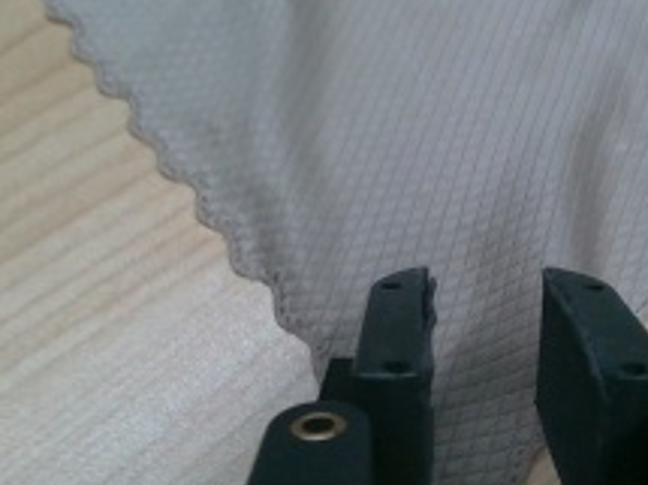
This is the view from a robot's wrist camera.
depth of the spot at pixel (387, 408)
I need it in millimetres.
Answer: 73 millimetres.
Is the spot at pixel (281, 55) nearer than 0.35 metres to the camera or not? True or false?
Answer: True.
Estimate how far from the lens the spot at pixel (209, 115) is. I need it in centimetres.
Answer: 14.6 centimetres.
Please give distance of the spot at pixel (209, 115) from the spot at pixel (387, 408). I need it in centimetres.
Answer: 9.1 centimetres.
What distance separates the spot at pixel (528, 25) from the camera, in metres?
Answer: 0.148 metres.
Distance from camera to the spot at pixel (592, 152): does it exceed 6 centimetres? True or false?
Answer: True.
